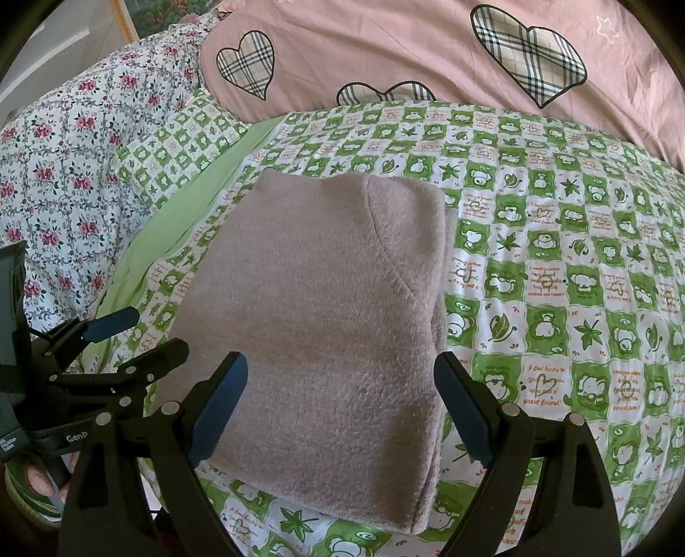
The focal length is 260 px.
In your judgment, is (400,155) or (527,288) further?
(400,155)

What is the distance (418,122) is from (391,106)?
74mm

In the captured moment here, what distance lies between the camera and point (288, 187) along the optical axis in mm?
302

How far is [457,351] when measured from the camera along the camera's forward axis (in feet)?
0.61

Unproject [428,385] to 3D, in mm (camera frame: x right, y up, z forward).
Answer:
(49, -56, 131)

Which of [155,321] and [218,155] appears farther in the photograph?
[218,155]

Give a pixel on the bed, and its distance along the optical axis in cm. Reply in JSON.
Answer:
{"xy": [556, 265], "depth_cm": 18.5}

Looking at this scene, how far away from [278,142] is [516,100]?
1.550ft

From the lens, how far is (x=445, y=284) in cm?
21.8

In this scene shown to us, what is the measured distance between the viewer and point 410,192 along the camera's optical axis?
23.3 cm

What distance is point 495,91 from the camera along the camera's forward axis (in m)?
0.31

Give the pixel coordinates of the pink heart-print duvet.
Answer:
(385, 55)

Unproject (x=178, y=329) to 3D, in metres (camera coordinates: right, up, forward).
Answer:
(-0.137, -0.040, 0.191)

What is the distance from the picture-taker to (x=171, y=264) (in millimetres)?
360

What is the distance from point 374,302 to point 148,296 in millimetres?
355

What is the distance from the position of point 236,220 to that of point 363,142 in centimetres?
25.0

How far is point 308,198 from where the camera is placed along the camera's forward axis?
10.95 inches

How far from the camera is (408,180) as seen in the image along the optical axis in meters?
0.24

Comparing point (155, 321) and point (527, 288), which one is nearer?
point (527, 288)
